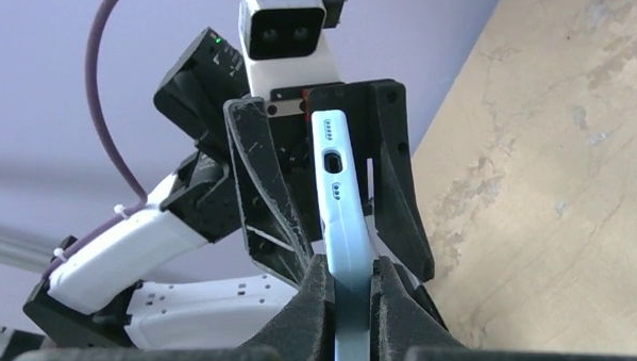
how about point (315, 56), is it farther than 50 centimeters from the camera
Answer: No
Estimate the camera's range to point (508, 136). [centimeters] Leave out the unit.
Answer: 51.6
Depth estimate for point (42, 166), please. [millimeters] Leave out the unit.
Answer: 721
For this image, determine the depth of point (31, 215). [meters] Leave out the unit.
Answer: 0.752
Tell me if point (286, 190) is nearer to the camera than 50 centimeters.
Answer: Yes
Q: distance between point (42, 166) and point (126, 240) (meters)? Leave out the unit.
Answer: 0.381
